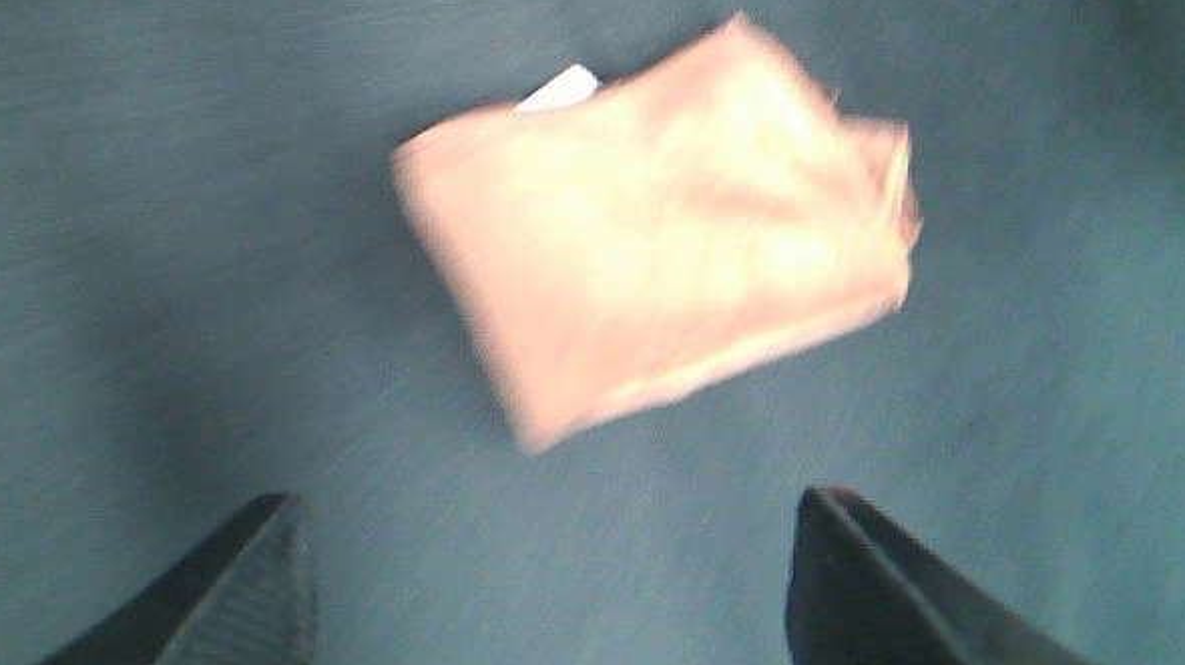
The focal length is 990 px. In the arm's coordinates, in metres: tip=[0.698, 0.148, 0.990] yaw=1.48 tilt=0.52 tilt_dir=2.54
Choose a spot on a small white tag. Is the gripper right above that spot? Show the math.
Small white tag: pixel (575, 85)
Going straight down, the gripper lands at: (347, 441)
Error right in the image ≈ 0.085 m
Error up in the image ≈ 0.143 m
Image right, in the arm's axes = (cos(yaw), sin(yaw)) = (cos(1.48), sin(1.48)) = (0.091, 0.996)
Image up, in the arm's axes = (-sin(yaw), cos(yaw)) = (-0.996, 0.091)
Move = error right × image right + error up × image up = 0.085 × (0.091, 0.996) + 0.143 × (-0.996, 0.091) = (-0.135, 0.098) m
Goal = tip + move = (0.698, 0.148) + (-0.135, 0.098) = (0.563, 0.246) m
Distance to move = √((-0.135)² + 0.098²) = 0.167 m
Lined up (within 0.02 m)? 0.167 ≥ 0.02, so no
